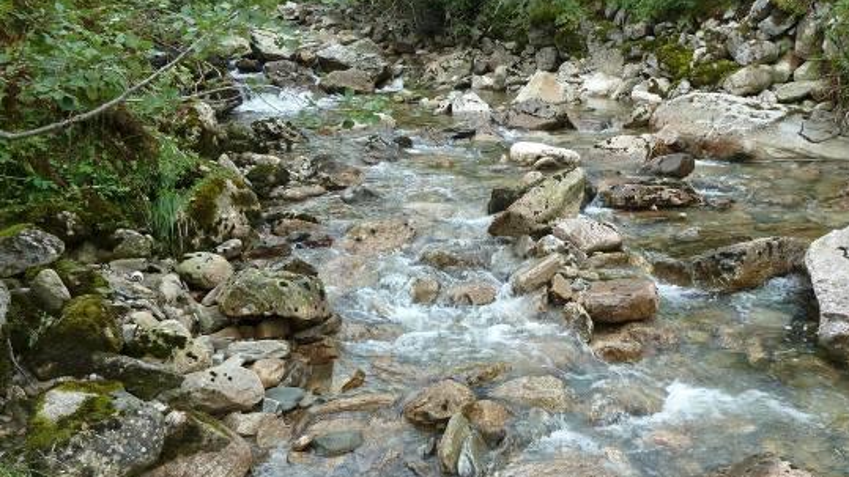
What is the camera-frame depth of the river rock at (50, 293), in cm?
455.5
